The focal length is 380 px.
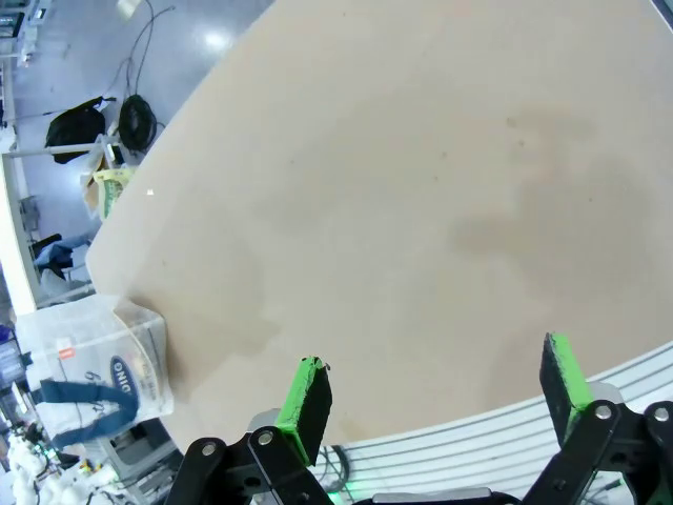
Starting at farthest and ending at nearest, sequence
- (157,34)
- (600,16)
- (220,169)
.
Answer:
(157,34) → (220,169) → (600,16)

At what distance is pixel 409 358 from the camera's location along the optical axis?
17.63 inches

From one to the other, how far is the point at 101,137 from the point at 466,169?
2047 mm

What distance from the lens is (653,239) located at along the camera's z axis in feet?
1.083

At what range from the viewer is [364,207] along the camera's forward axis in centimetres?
43.6

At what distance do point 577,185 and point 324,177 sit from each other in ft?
0.969

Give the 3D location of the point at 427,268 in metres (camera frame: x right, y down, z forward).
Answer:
(0.102, 0.010, 0.424)

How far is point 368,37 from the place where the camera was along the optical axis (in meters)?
0.399

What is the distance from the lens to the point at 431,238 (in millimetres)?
417

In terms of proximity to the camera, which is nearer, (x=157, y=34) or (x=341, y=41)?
(x=341, y=41)

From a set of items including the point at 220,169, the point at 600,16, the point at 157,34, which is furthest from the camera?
the point at 157,34

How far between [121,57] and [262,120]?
1826mm

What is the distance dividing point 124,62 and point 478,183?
6.646 feet

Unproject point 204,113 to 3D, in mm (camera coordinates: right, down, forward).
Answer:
(-186, -206, 482)

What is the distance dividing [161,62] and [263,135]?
1525mm

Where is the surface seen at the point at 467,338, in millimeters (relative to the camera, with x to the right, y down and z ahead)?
(153, 92, 422)

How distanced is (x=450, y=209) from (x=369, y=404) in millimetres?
270

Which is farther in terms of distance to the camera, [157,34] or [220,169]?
[157,34]

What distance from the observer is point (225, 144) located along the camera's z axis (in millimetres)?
480

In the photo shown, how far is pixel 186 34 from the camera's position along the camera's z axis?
4.756 ft

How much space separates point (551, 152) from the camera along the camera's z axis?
0.359m

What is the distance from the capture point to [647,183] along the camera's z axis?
32.5cm
